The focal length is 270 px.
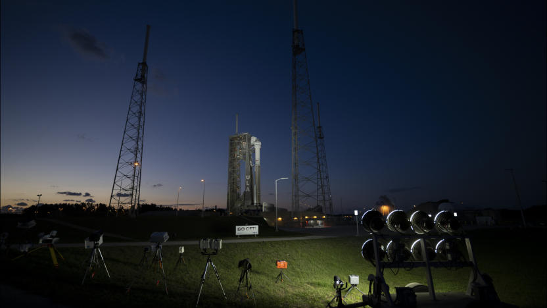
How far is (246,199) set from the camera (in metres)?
74.1

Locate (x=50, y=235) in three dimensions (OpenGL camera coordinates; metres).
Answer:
(-12.60, -4.59, -15.30)

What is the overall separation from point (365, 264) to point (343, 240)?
628cm

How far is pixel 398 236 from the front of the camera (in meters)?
9.66

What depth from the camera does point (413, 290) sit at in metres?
9.52

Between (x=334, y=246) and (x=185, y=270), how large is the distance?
17.0 m

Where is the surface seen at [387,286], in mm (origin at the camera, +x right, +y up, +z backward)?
(3617, -4201, -8594)

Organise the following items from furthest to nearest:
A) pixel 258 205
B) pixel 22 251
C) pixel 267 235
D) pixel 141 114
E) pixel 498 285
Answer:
pixel 258 205 > pixel 141 114 > pixel 267 235 > pixel 498 285 > pixel 22 251

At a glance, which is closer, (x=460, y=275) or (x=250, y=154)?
(x=460, y=275)

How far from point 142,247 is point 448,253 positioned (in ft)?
71.1

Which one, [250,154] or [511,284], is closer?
[511,284]

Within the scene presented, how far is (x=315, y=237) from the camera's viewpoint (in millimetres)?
34406

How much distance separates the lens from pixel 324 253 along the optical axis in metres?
26.6

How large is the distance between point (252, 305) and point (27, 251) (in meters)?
12.9

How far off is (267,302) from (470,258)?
29.4ft

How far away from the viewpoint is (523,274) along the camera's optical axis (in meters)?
22.7

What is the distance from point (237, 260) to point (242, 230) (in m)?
13.2

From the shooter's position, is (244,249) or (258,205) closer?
(244,249)

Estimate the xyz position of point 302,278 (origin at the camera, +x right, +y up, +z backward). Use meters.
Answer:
(2.13, -9.22, -20.17)

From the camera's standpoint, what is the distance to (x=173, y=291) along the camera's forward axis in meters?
12.5

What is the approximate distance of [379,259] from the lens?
9047 mm

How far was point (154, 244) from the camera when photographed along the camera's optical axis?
14.3m

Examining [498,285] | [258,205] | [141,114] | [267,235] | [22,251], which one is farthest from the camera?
[258,205]
